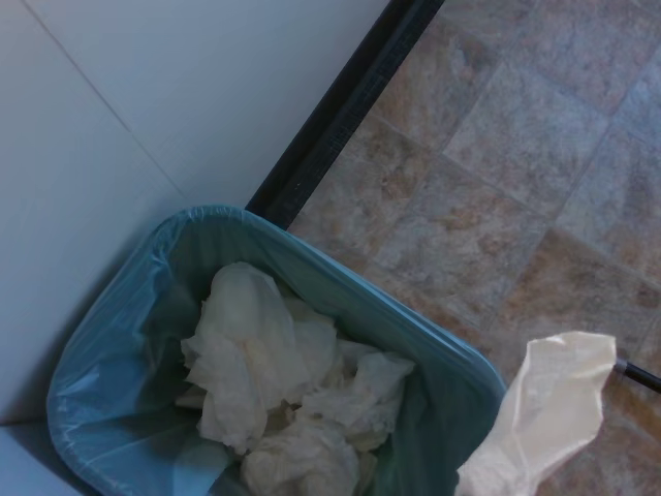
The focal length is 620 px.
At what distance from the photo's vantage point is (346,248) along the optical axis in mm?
927

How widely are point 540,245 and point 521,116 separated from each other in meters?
0.21

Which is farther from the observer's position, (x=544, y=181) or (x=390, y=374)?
(x=544, y=181)

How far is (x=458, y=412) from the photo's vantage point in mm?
590

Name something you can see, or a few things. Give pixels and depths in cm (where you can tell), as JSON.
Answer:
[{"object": "tissue", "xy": [546, 414]}, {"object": "dark baseboard", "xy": [341, 114], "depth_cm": 96.5}]

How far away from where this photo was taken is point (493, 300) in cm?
92.0

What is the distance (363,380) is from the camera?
2.200ft

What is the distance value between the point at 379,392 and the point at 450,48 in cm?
60.0

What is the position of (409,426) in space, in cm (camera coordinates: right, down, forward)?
(7.6, 18.9, 67.2)

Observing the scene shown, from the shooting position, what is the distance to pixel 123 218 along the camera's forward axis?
536 mm

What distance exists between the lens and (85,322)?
0.53 m

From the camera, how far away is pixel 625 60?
1.01 meters

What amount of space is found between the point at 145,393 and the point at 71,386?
0.401 feet

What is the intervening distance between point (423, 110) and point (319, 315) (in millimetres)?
435

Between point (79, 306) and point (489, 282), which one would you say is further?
point (489, 282)

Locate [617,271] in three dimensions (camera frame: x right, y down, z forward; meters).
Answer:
(0.417, 0.030, 0.937)

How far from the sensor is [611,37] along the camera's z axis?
1.01 meters
